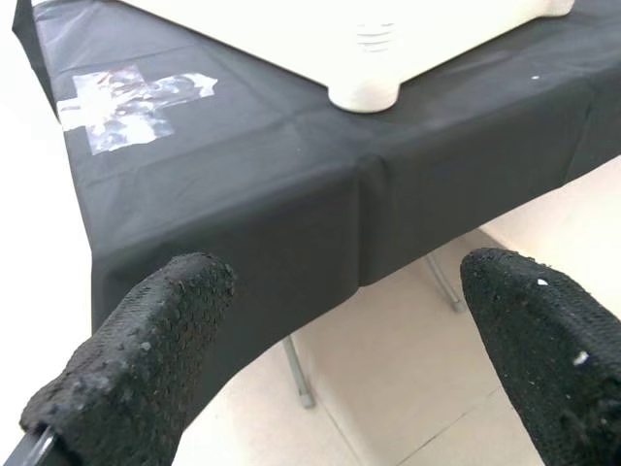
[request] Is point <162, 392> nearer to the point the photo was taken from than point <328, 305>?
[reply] Yes
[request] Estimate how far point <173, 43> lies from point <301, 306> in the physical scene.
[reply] It's about 338 mm.
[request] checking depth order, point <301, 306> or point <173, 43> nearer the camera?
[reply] It looks like point <301, 306> is nearer.
